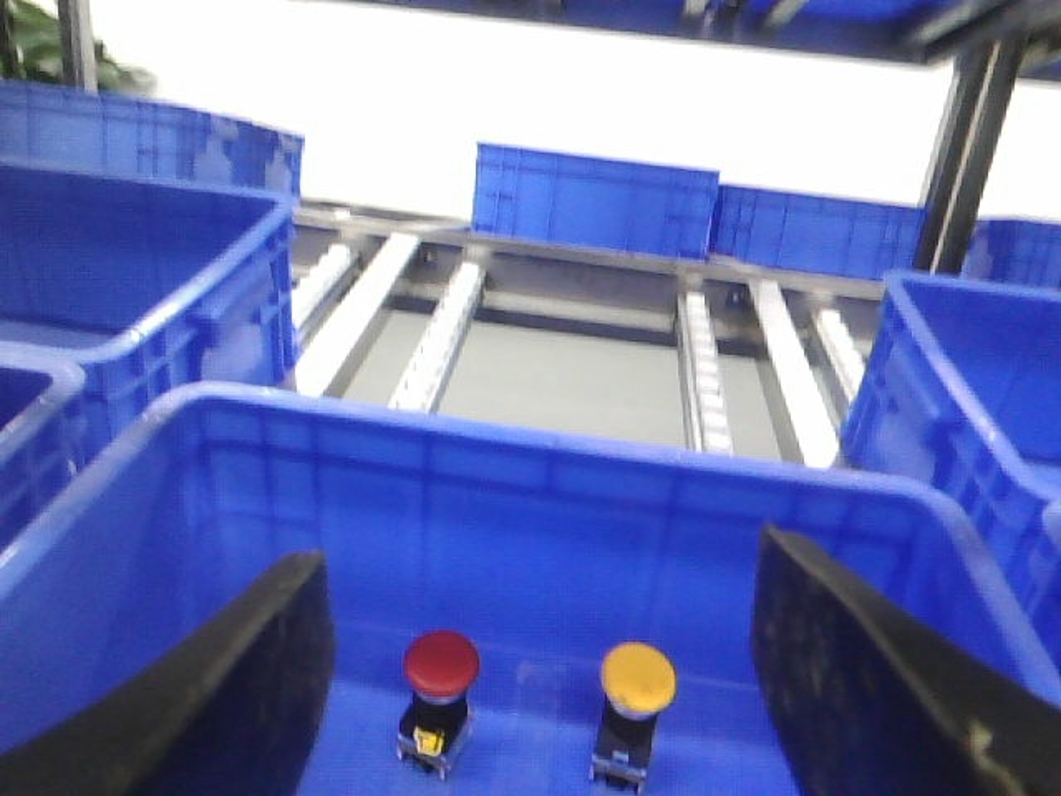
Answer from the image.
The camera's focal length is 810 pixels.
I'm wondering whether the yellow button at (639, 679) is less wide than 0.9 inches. nope
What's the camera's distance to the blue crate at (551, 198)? 52.6 inches
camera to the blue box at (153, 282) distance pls 30.2 inches
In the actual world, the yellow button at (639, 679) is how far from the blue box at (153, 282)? 23.4 inches
